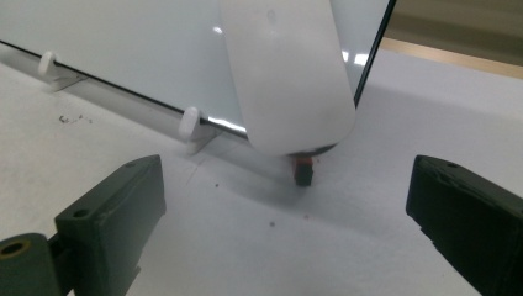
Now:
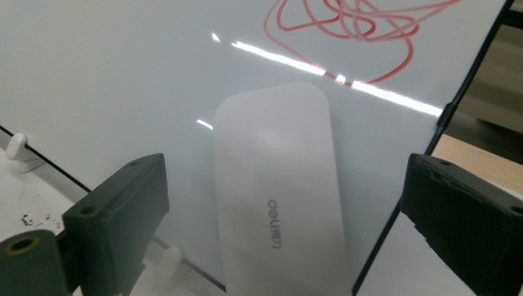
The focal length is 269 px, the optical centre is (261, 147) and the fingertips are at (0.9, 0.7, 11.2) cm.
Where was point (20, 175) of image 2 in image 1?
[52, 93]
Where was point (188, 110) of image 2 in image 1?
out of view
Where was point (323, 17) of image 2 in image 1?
out of view
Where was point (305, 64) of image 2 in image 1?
out of view
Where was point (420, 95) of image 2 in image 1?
out of view
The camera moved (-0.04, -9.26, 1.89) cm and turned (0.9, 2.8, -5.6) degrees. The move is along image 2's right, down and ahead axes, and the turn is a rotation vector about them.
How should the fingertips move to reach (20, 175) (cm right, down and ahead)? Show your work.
In image 1: (52, 93)
Lens distortion: small
Corrected for the turn = (52, 93) rotated by (-0.9, -2.8, 5.6) degrees = (37, 74)
Shift in y = 74 - 175 = -101 px
Pixels from centre = 74 - 147 = -73 px
Depth = (focal length * move down - pixels from centre * move ahead) / shift = (269 * (-9.26) - (-73) * 1.89) / (-101) = (-2490.94 - (-137.97)) / (-101) = -2352.97 / (-101) = 23.3 cm
Right of the camera: about -21.1 cm
Down from the camera: about 2.5 cm
Offset = (right, down, depth) - fingertips = (-21.1, 2.5, 23.3) - (0.9, 0.7, 11.2) = (-22.0, 1.8, 12.1) cm
Between the fingers? no
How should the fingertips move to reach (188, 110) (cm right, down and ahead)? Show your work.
In image 1: out of view, so can't triangulate
Estimated depth: about 17.7 cm
Right of the camera = (x - centre x) * depth / focal length = (188 - 261) * 17.7 / 269 = -4.8 cm
Down from the camera = (y - centre y) * depth / focal length = (110 - 147) * 17.7 / 269 = -2.4 cm
Offset = (right, down, depth) - fingertips = (-4.8, -2.4, 17.7) - (0.9, 0.7, 11.2) = (-5.7, -3.1, 6.5) cm
Between the fingers? no
